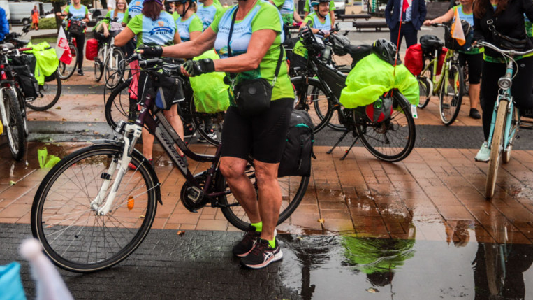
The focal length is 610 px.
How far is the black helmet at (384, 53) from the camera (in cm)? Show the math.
Endpoints: (373, 43), (399, 60)
Real size ≈ 33.6 cm
Apparent size = √((399 − 373)² + (60 − 43)²) = 31 px
Distance = focal length × real size ÷ apparent size = 610 × 33.6 ÷ 31 = 661.2 cm
